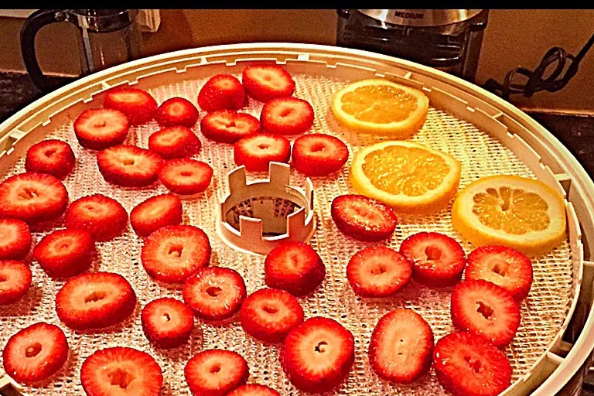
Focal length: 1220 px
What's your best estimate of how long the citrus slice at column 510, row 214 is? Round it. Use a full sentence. End to end, the citrus slice at column 510, row 214 spans about 6 cm.
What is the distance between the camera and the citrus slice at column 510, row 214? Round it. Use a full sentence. The camera sees the citrus slice at column 510, row 214 at a depth of 63 cm.
